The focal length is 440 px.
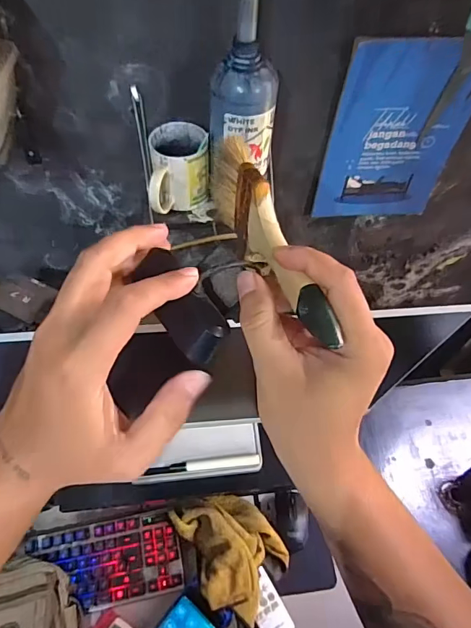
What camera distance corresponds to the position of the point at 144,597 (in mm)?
713

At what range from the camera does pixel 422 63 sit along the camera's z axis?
580 mm

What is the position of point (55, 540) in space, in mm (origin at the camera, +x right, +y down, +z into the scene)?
(-303, 383, 738)

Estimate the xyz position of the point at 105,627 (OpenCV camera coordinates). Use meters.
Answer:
(-0.207, 0.499, 0.694)

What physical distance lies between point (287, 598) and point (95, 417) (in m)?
0.66

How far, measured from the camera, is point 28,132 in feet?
1.99

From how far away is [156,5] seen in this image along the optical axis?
19.78 inches

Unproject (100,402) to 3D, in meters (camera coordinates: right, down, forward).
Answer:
(-0.074, 0.048, 0.240)

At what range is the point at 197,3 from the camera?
0.51 m

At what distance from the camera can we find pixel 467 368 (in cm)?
131.4

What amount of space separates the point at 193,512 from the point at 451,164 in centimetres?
73.2

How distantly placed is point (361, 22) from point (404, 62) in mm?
78

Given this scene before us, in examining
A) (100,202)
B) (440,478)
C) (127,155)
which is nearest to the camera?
(127,155)

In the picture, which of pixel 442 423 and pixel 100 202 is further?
pixel 442 423

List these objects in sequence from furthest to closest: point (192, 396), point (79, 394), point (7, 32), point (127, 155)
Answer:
1. point (127, 155)
2. point (7, 32)
3. point (192, 396)
4. point (79, 394)

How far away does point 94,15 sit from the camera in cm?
50.4

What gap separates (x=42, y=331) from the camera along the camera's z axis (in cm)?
24.2

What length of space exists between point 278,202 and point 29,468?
0.62 m

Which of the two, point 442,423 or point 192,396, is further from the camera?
point 442,423

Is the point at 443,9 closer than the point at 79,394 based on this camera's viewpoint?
No

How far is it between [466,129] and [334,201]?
0.731 ft

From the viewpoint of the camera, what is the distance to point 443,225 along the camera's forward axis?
871mm

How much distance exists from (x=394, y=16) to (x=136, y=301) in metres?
0.55
